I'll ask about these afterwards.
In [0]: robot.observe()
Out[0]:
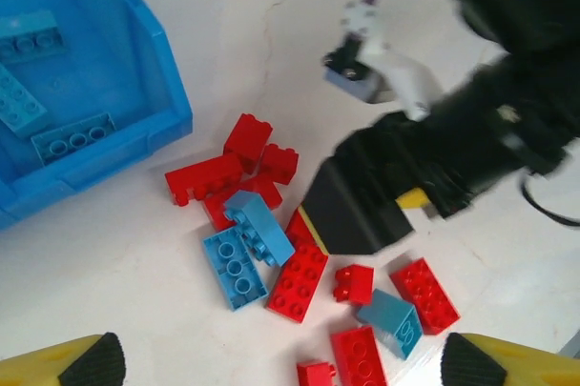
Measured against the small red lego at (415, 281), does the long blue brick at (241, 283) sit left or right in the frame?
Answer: left
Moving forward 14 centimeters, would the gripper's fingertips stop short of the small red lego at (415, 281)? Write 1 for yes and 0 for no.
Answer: 1
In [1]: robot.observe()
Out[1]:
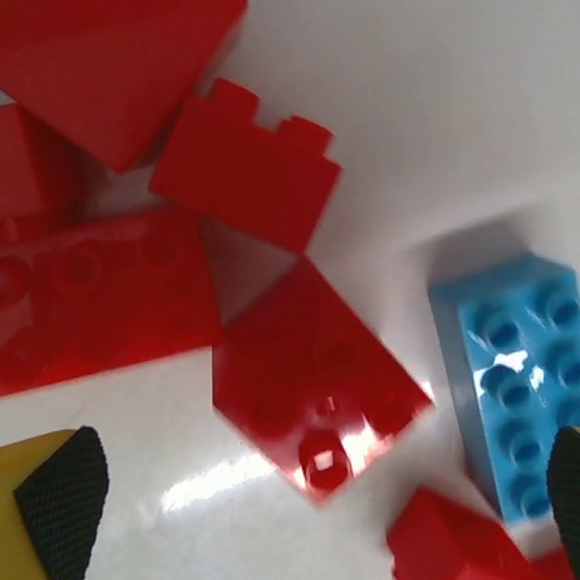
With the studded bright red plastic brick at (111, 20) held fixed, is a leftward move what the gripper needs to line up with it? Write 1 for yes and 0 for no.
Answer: 1
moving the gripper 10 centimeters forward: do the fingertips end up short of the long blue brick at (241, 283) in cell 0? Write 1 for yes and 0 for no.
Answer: 1
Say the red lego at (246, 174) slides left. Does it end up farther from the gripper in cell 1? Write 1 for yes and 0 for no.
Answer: 1
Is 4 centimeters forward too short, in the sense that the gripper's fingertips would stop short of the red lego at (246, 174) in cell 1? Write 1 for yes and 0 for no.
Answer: 0
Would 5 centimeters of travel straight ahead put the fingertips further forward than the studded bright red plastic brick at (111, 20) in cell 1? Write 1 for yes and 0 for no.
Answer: 1
